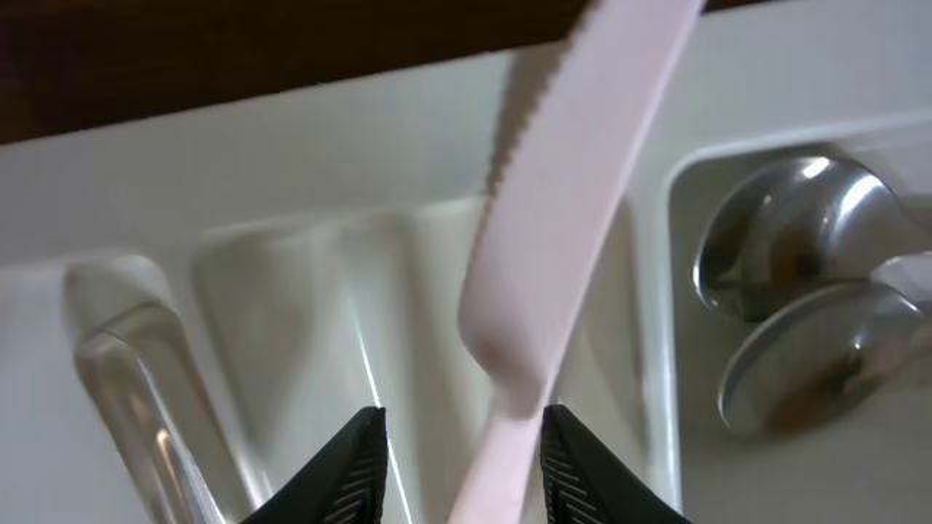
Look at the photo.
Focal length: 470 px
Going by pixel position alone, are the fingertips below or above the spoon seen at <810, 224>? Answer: Below.
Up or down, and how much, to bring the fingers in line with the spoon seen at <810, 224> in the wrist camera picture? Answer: 3.0 cm up.
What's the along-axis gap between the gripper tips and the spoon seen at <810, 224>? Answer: 3.8 cm.
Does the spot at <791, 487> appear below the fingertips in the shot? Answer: Yes.
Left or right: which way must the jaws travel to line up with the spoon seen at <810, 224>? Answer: Right.
